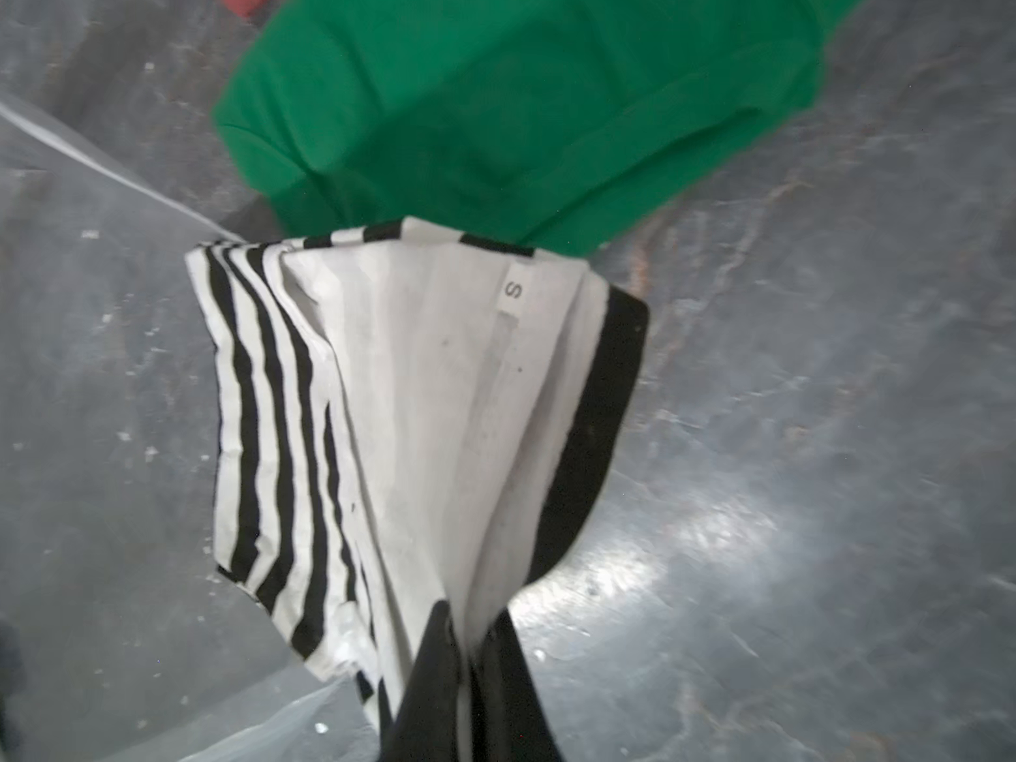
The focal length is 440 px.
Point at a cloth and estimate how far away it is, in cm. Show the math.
Pixel: (507, 111)
Edges: (214, 117), (785, 117)
Apparent size = 785 - 214 = 571 px
Physical size: about 27.1 cm
Distance from the camera = focal length * physical size / apparent size = 440 * 27.1 / 571 = 20.9 cm
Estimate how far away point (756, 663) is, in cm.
21.0
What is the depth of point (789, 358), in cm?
19.3
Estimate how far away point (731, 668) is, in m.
0.21
